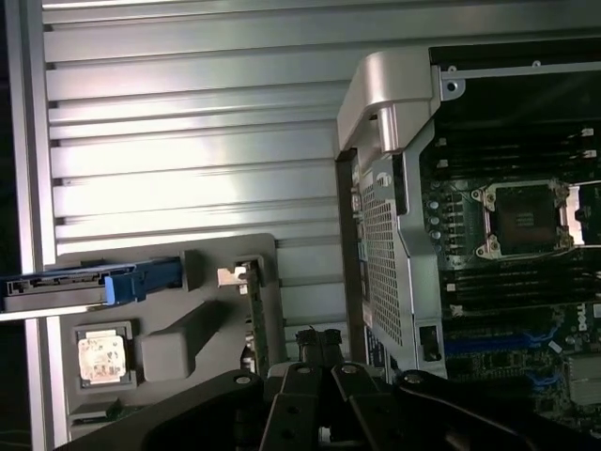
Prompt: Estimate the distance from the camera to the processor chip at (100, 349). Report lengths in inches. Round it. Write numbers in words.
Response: Fourteen inches.

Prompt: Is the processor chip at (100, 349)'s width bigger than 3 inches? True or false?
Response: False.

